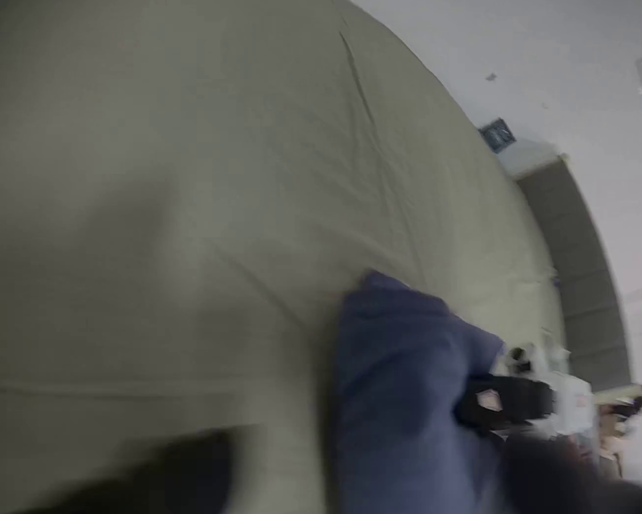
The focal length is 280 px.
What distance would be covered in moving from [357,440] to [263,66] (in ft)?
0.90

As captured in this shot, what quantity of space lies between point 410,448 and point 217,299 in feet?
0.38

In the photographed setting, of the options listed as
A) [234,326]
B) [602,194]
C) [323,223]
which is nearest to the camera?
[234,326]

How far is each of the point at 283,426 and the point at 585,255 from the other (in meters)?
1.35

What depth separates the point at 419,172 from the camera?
377mm

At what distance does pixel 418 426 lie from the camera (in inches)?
4.28

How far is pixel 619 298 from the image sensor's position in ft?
2.27

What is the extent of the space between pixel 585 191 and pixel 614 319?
0.76 metres

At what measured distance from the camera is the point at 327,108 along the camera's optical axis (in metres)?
0.25

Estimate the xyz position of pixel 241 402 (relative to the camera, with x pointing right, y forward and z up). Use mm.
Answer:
(-41, 120, -67)

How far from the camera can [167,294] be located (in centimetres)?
11.6

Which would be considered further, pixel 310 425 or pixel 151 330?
pixel 310 425

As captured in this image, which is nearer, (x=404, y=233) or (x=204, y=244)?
(x=204, y=244)

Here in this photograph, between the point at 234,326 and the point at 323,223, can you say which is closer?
the point at 234,326

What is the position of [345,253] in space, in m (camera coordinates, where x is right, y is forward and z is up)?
(0.018, 0.211, 0.003)

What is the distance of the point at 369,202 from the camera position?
0.845ft

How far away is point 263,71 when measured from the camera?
20.3cm

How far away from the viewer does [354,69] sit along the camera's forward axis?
33.4 centimetres

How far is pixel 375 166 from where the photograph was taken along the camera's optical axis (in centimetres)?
28.9

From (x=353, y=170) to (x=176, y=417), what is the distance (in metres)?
0.23

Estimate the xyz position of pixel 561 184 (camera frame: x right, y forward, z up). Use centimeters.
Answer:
(110.2, 97.4, 40.4)

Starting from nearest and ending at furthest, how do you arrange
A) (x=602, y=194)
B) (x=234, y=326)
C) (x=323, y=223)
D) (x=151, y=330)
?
(x=151, y=330) → (x=234, y=326) → (x=323, y=223) → (x=602, y=194)

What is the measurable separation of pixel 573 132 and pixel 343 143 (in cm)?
160.5
